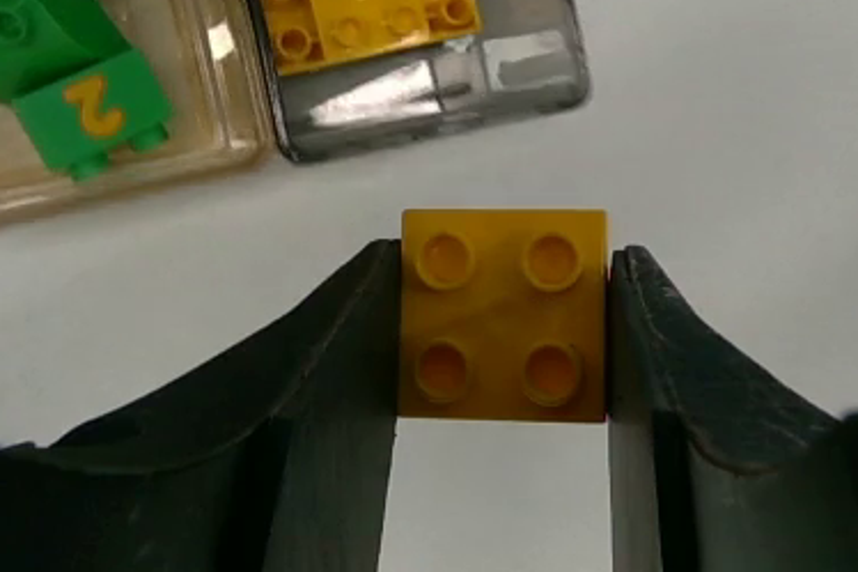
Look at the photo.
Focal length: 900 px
Prompt: If x runs from the photo's left edge rightward, is the green brick @ x=108, y=104's x minus the yellow brick @ x=501, y=286's x positive?
[A] no [B] yes
Response: A

Prompt: If arms enter from the left and right edges of the photo and the nearer arm always does the grasp, should the left arm take the green brick @ x=108, y=104?
[A] yes [B] no
Response: A

Prompt: If the camera moved only as far as the yellow brick @ x=501, y=286 is away, would it still fall short of the green brick @ x=108, y=104?
[A] yes [B] no
Response: A

